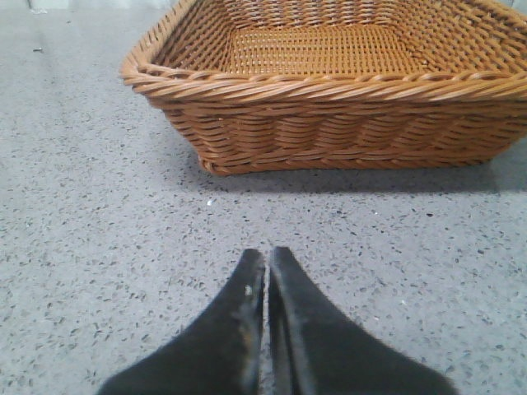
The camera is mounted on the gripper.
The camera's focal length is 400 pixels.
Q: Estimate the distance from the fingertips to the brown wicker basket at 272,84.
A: The brown wicker basket at 272,84 is 3.9 in away.
